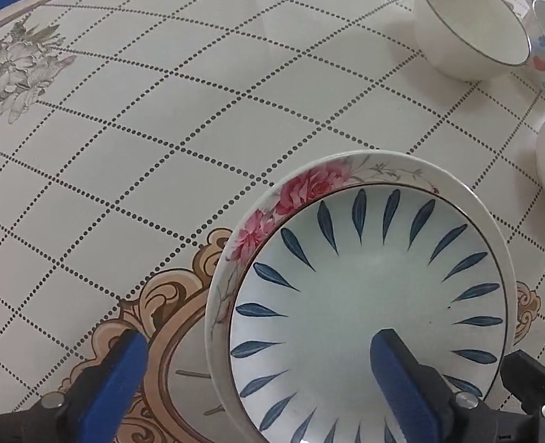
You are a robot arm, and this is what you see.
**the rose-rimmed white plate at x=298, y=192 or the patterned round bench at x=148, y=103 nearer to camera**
The rose-rimmed white plate, I think.

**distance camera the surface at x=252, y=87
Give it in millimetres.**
Maybe 227 mm.

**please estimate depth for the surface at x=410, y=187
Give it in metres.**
Its depth is about 0.177 m.

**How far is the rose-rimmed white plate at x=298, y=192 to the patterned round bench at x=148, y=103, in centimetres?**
The distance is about 13.7 cm.

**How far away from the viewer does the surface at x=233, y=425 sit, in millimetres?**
Roughly 191 mm.

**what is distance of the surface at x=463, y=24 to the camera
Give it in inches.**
The surface at x=463, y=24 sits about 9.9 in away.

